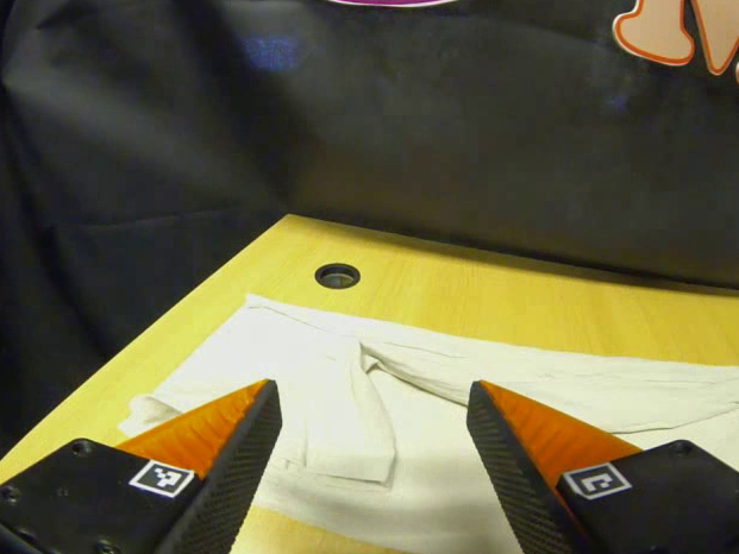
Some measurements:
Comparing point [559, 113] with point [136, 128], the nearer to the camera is point [559, 113].
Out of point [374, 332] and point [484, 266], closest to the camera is point [374, 332].
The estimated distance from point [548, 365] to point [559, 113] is 0.09 m.
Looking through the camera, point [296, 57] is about 0.11 m away.
